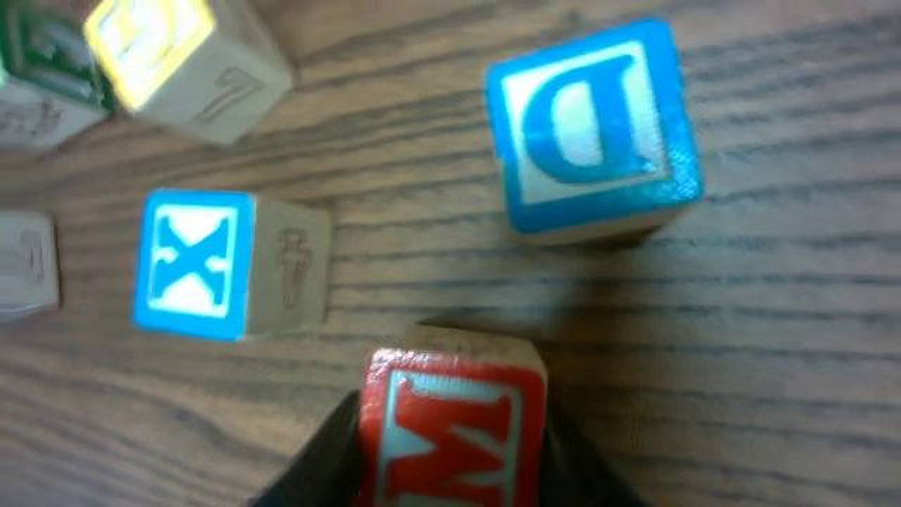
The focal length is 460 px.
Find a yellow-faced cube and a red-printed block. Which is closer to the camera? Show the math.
Yellow-faced cube: at (199, 71), depth ≈ 10.2 cm
Red-printed block: at (452, 403), depth ≈ 7.4 cm
Compare the depths: 7.4 < 10.2
Closer to the camera: red-printed block
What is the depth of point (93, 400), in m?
0.14
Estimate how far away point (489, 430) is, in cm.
7.3
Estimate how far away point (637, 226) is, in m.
0.09
